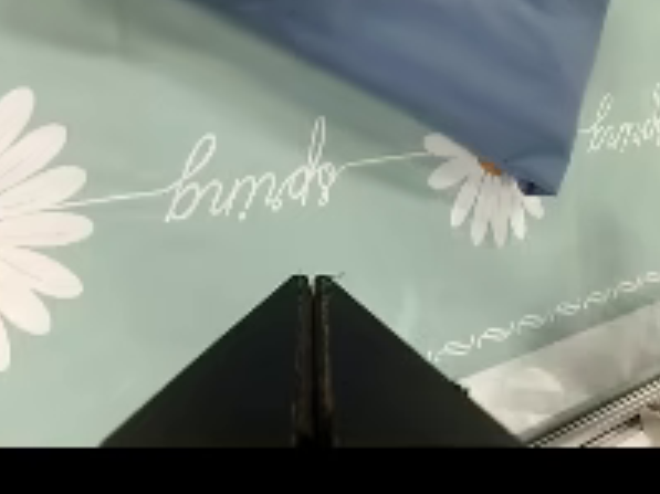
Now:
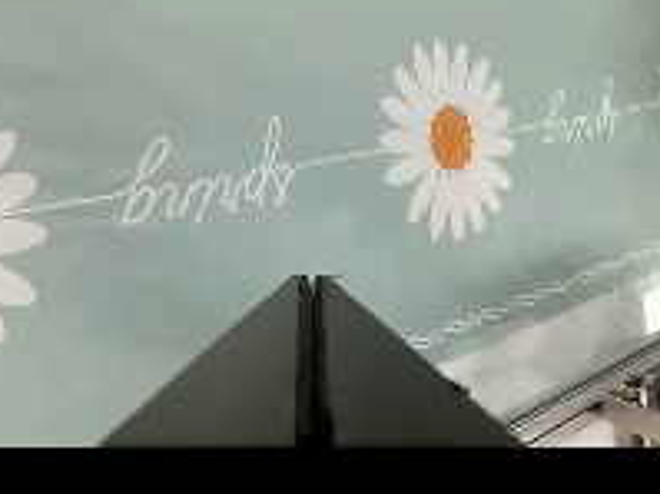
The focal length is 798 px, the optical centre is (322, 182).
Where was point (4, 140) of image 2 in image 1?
[56, 134]
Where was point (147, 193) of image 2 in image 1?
[193, 190]
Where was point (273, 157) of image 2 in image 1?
[317, 157]
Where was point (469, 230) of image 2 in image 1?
[511, 237]
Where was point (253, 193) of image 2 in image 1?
[296, 193]
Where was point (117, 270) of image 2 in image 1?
[161, 266]
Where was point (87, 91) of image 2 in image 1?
[137, 86]
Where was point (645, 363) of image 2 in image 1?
out of view
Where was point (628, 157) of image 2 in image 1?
out of view
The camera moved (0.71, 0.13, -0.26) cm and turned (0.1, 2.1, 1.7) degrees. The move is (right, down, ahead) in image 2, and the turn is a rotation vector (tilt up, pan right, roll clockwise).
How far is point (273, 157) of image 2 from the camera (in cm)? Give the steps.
Match in image 1: (317, 157)
Lens distortion: small
Corrected for the turn = (317, 157) rotated by (-0.1, -2.1, -1.7) degrees = (287, 159)
Parallax in x = 287 − 273 = 14 px
Pixels from centre = 287 − 322 = -35 px
Depth = (focal length × move right − pixels from centre × move ahead) ÷ parallax = (798 × 0.71 − (-35) × (-0.26)) ÷ 14 = (566.58 − 9.1) ÷ 14 = 557.48 ÷ 14 = 39.8 cm
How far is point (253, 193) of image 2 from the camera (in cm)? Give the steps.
Match in image 1: (296, 193)
Lens distortion: small
Corrected for the turn = (296, 193) rotated by (-0.1, -2.1, -1.7) degrees = (267, 196)
Parallax in x = 267 − 253 = 14 px
Pixels from centre = 267 − 322 = -55 px
Depth = (focal length × move right − pixels from centre × move ahead) ÷ parallax = (798 × 0.71 − (-55) × (-0.26)) ÷ 14 = (566.58 − 14.3) ÷ 14 = 552.28 ÷ 14 = 39.4 cm
